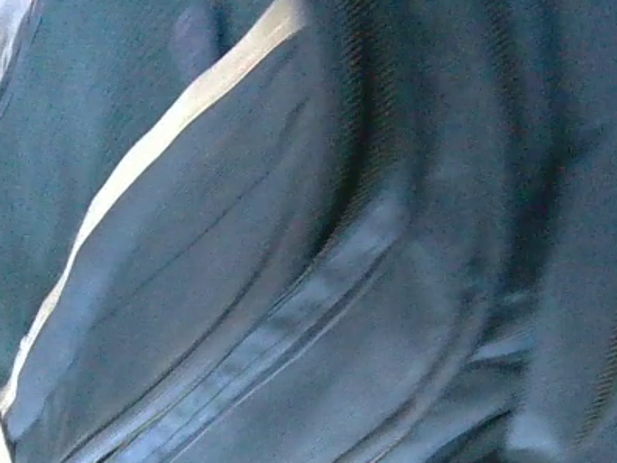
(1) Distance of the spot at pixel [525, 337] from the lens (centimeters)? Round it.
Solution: 15 centimeters
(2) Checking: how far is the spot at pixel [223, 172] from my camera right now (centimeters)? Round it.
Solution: 16 centimeters
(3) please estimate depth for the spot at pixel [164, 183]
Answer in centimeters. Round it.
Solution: 17 centimeters
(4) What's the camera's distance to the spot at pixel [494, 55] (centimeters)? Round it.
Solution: 14 centimeters
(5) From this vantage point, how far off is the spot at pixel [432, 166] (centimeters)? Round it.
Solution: 14 centimeters
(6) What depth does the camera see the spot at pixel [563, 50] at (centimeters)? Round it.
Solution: 15 centimeters
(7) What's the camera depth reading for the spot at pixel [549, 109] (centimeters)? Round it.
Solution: 15 centimeters
